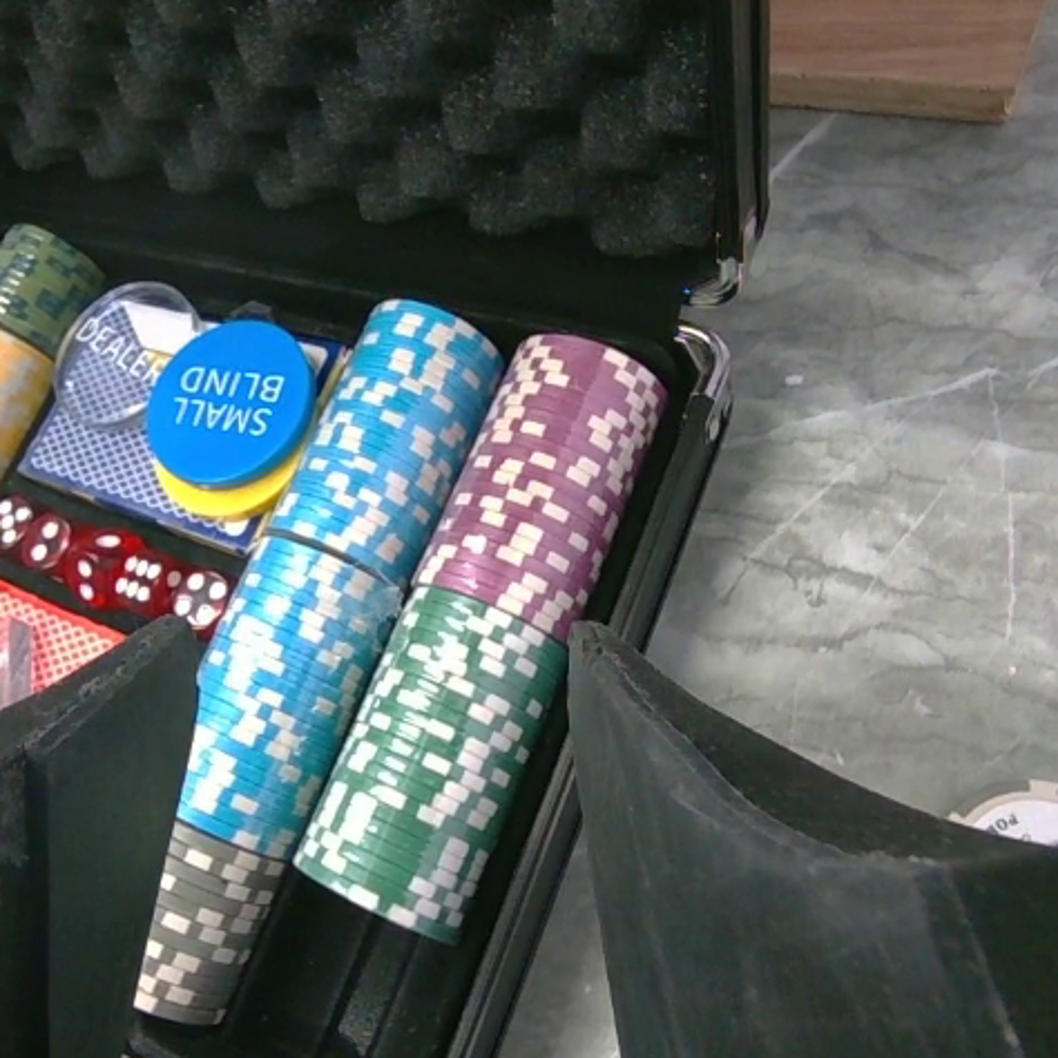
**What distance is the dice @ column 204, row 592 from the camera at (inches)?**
10.2

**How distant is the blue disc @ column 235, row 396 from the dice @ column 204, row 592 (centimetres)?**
5.4

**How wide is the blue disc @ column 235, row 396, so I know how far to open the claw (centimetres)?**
5.0

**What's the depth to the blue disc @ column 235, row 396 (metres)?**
0.264

